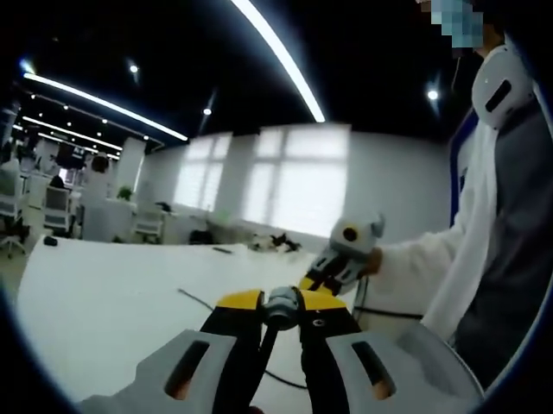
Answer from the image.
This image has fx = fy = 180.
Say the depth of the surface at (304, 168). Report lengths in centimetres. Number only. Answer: 259.1
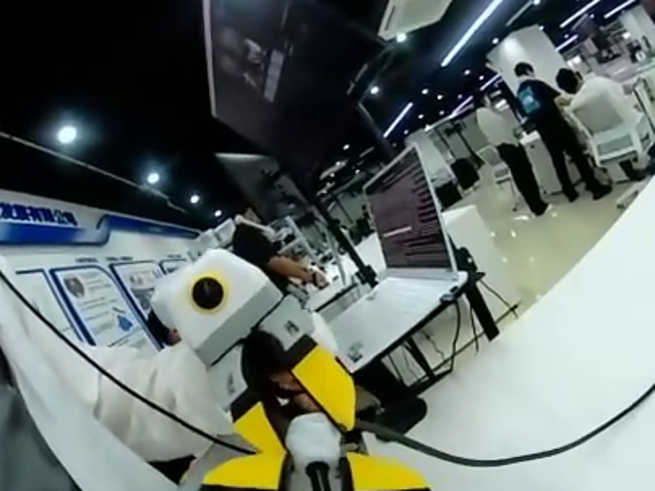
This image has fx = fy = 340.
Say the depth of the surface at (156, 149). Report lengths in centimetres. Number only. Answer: 315.4
